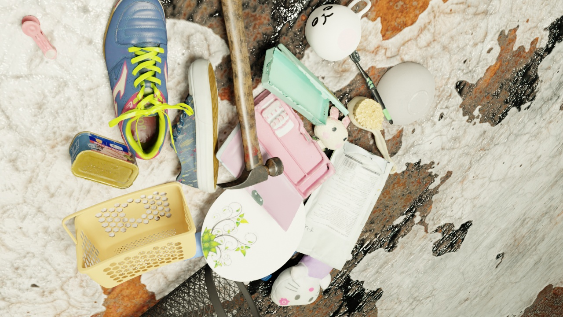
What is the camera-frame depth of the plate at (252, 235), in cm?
82.7
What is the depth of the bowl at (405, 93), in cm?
84.1
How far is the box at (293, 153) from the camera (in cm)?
75.9
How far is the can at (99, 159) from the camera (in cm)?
63.4
